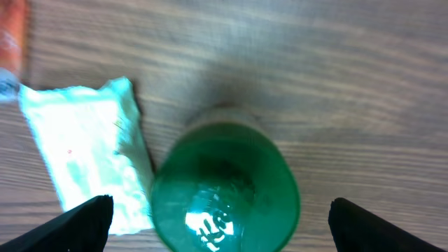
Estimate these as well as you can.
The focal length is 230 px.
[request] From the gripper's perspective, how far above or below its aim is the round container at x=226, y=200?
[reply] up by 0.012 m
